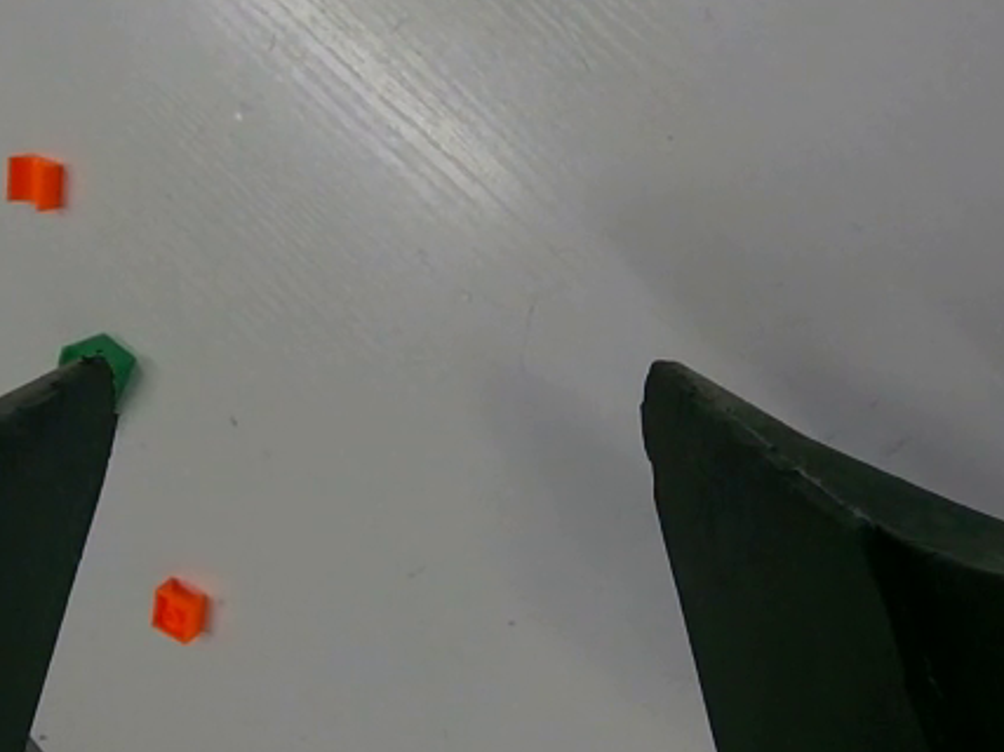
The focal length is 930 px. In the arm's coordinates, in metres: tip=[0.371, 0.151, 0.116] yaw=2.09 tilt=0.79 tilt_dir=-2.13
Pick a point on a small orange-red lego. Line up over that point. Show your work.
Small orange-red lego: pixel (182, 609)
Going straight down, the gripper lands at: (562, 267)
Gap right in the picture ~ -0.130 m
Gap up in the picture ~ -0.131 m
Picture right, in the arm's axes = (cos(yaw), sin(yaw)) = (cos(2.09), sin(2.09)) = (-0.496, 0.868)
Picture up, in the arm's axes = (-sin(yaw), cos(yaw)) = (-0.868, -0.496)
Move = gap right * picture right + gap up * picture up = -0.130 * (-0.496, 0.868) + (-0.131) * (-0.868, -0.496) = (0.178, -0.048) m
Target = tip + move = (0.371, 0.151) + (0.178, -0.048) = (0.549, 0.103) m
Distance to move = sqrt(0.178**2 + (-0.048)**2) = 0.184 m
Lined up before the move (within 0.02 m)? 0.184 >= 0.02, so no
